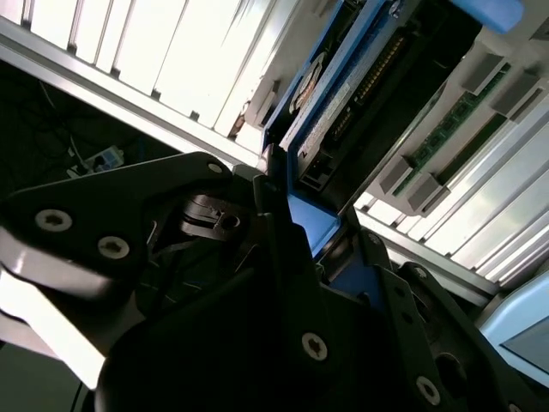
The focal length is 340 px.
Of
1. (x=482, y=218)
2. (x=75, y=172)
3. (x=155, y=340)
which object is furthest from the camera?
(x=75, y=172)

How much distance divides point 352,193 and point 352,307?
0.053 meters

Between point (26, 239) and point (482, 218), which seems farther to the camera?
point (482, 218)

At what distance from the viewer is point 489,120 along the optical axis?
11.86 inches

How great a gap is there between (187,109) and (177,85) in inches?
0.90

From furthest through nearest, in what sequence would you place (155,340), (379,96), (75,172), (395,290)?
(75,172) > (379,96) > (395,290) > (155,340)

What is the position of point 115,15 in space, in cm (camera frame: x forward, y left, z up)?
(28.3, 13.3, 15.9)

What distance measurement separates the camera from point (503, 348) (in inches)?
16.28

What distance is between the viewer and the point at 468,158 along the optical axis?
1.001ft

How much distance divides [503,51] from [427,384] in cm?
30.4

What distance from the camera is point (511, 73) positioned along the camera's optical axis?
281 mm

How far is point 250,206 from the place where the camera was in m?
0.111

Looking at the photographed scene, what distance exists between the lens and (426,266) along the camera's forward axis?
403 mm

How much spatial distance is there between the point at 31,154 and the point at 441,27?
1517 mm

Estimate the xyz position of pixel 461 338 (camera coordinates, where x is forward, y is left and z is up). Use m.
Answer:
(0.099, -0.056, -0.040)

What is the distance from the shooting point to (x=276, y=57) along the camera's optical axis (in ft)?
0.950

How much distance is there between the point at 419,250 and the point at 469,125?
0.150 m

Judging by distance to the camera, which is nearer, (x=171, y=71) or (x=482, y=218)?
(x=171, y=71)

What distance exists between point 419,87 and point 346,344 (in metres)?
0.085

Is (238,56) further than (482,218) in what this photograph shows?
No

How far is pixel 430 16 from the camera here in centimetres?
10.6

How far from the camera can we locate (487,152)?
32.6 centimetres

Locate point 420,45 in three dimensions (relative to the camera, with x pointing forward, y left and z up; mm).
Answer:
(108, -47, 51)
